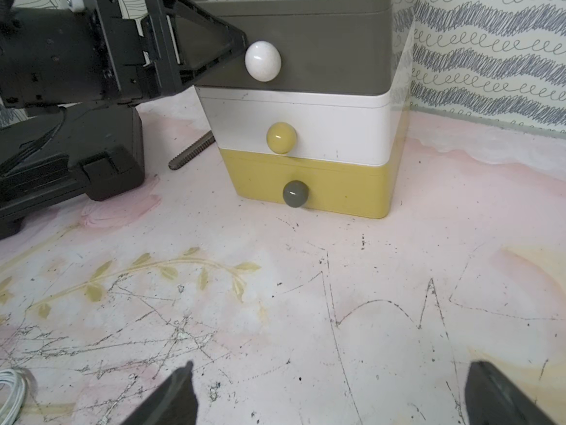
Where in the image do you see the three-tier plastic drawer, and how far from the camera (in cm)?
[337,131], 29.8 cm

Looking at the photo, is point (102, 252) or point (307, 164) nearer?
point (307, 164)

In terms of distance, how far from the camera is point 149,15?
21.4 cm

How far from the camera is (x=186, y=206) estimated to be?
1.469 ft

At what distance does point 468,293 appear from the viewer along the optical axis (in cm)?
28.3

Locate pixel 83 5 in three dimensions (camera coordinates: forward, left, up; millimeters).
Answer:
(237, 133, 131)

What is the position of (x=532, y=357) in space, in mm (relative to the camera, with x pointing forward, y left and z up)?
(238, -198, -107)

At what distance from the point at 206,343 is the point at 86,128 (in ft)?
1.162

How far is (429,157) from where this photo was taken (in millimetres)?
409

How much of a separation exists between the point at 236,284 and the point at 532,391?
268 millimetres

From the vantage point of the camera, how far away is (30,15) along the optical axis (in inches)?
8.55

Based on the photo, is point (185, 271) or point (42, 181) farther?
point (42, 181)

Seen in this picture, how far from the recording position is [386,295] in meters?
0.302

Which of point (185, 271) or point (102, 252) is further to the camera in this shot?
point (102, 252)

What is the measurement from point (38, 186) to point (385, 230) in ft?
1.447

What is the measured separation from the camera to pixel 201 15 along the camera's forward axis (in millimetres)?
238

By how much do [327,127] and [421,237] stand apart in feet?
0.490

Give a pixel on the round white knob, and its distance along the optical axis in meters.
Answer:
[263,60], 0.257 meters

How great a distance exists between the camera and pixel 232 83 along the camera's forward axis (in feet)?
1.018
